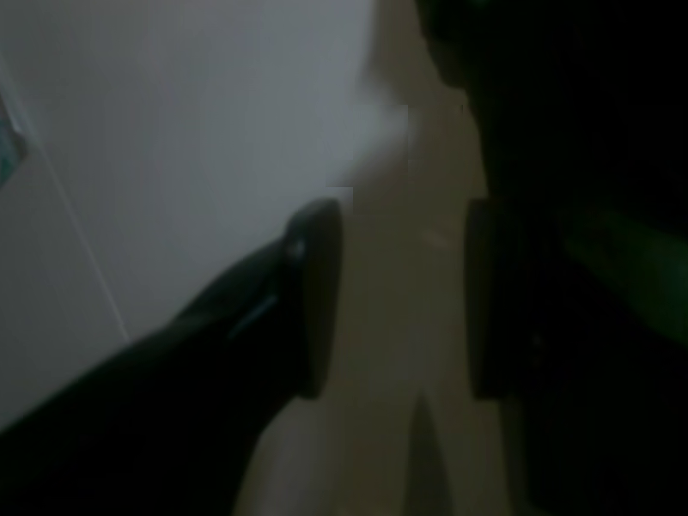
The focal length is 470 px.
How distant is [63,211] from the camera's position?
26.0cm

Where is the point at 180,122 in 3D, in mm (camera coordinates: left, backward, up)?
(73, -228, 62)

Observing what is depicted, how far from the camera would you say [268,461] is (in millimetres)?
205

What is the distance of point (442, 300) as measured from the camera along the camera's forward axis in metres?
0.170

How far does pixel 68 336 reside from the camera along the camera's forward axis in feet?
0.852

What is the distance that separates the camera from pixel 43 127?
0.268 metres

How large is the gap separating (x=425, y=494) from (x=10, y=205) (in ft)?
0.849

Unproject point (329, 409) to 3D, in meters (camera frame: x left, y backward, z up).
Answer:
(0.005, -0.191, -0.061)

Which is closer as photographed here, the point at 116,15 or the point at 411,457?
the point at 411,457

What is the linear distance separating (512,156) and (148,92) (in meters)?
0.177

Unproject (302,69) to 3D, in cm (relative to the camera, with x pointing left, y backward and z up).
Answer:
(1.6, -19.9, 7.9)

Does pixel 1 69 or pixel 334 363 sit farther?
pixel 1 69

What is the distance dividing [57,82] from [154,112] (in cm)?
6.8

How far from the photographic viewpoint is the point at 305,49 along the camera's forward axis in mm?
199

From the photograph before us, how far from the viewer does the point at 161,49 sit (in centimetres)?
23.4

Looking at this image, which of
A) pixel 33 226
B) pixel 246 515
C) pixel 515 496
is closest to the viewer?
pixel 515 496

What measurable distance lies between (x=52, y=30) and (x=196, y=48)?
3.80 inches

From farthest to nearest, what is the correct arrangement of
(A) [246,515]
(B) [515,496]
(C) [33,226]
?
(C) [33,226] → (A) [246,515] → (B) [515,496]

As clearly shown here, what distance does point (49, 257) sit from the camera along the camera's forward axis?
265 millimetres

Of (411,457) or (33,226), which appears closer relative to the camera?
(411,457)

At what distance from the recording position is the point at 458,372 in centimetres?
16.7

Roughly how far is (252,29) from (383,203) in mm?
100

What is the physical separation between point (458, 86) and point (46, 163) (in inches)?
8.56
